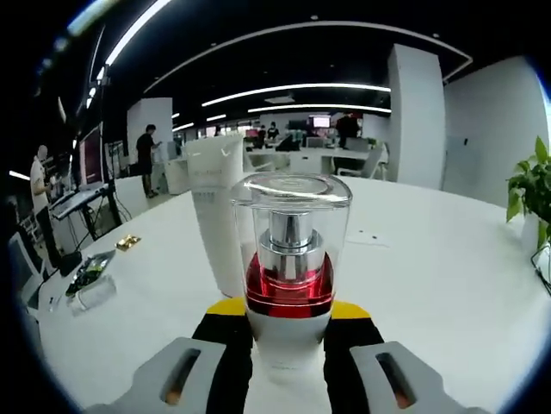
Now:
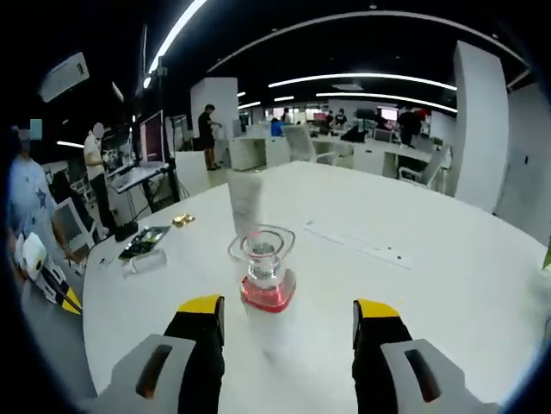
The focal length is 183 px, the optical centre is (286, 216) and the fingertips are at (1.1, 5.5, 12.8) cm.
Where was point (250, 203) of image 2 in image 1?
[223, 174]
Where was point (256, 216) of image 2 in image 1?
[231, 193]
